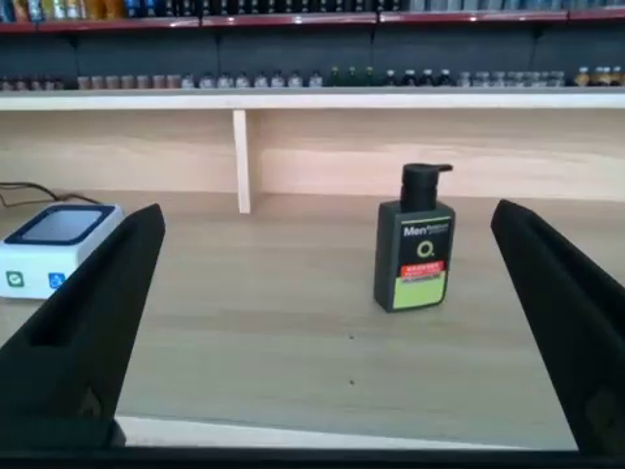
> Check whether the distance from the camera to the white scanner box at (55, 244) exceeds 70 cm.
Nope.
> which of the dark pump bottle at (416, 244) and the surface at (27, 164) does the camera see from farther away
The surface at (27, 164).
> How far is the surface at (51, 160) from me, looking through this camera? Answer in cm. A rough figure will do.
Approx. 71 cm.
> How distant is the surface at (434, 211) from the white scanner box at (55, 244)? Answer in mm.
Approx. 344 mm.
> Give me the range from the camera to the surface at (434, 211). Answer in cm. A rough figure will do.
Approx. 36 cm.
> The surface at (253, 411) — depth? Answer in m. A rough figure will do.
Approx. 0.27 m.
